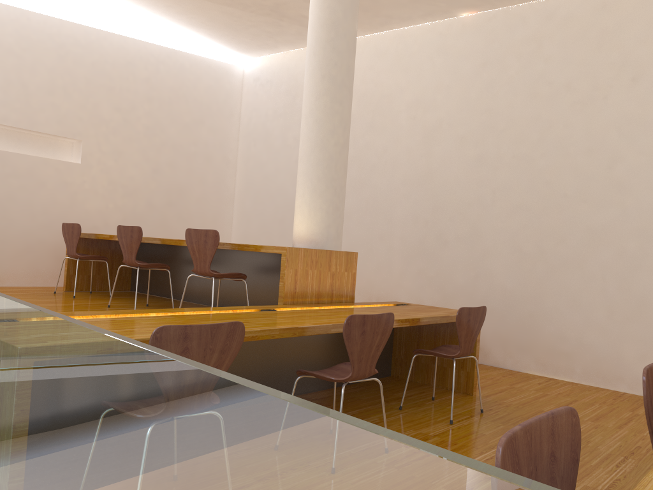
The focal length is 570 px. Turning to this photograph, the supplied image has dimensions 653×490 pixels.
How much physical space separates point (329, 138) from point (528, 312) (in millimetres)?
2421

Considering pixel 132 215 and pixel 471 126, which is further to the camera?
pixel 132 215

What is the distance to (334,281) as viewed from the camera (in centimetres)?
409

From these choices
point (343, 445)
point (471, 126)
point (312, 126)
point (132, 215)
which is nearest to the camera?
point (343, 445)

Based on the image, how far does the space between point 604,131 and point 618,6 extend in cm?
108

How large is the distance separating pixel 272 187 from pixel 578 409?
4.74 m

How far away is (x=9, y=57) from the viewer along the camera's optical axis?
5.74 meters

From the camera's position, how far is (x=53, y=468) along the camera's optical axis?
1.28 m

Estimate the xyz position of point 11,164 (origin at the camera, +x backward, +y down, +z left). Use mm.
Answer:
(-5802, -828, 3229)

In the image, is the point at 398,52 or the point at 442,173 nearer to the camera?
the point at 442,173

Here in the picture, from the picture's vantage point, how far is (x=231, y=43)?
7.40m

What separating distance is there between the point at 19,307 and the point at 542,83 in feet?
16.2

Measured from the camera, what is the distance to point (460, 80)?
19.0 feet

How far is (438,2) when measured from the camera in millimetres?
5562

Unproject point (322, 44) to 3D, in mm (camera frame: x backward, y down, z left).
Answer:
(-4697, -1666, 29)

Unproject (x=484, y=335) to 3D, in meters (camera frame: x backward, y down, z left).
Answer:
(-5.46, 0.87, -1.52)

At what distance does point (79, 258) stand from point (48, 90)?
6.57 ft

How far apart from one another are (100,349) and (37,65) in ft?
19.2

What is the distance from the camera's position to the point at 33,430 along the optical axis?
54.7 inches

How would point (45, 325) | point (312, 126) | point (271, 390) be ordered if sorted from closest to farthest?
point (271, 390), point (45, 325), point (312, 126)

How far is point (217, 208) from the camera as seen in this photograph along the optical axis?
7.80m

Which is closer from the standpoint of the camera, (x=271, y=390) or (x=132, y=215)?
(x=271, y=390)

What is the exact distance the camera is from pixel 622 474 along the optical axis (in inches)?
108
